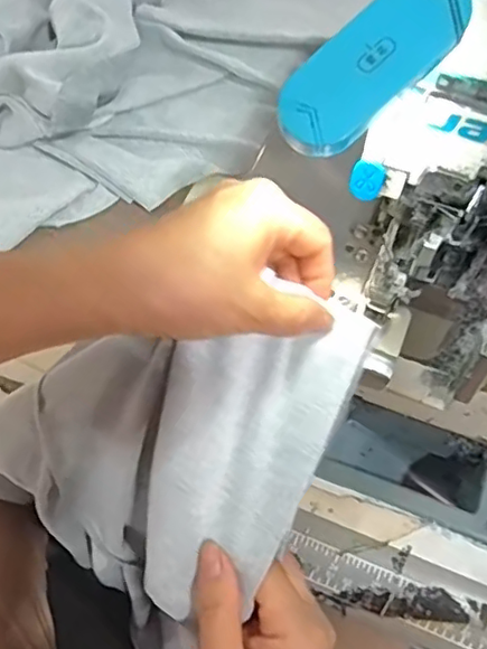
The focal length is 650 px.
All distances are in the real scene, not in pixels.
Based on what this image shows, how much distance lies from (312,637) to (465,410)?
0.512ft

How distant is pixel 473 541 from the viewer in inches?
15.01

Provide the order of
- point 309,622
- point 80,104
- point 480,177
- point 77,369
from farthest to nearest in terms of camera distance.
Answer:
point 80,104 > point 77,369 > point 309,622 > point 480,177

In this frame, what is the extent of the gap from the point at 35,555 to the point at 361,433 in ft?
0.97

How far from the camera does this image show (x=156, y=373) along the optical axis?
1.074 feet

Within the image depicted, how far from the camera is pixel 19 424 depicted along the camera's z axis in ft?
1.28

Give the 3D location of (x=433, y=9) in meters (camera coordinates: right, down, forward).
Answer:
(0.065, -0.108, 0.228)

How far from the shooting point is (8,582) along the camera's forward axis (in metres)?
0.52

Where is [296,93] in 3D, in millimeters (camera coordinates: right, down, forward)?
(18, -81, 230)

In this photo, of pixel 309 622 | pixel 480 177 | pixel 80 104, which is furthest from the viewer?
pixel 80 104

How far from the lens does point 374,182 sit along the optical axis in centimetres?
29.7

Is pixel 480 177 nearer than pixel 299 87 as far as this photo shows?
No

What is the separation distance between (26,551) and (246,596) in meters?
0.30

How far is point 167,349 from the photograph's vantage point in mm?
318

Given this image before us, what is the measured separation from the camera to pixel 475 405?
14.61 inches

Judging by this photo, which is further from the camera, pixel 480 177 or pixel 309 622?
pixel 309 622

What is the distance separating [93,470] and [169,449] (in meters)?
0.09

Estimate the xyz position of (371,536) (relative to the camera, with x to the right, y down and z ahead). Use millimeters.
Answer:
(75, 125, 381)

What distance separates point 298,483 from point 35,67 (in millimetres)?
364

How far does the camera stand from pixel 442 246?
0.32 meters

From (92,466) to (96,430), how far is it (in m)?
0.03

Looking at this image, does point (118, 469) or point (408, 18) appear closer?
point (408, 18)

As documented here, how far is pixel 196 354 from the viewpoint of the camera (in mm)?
310
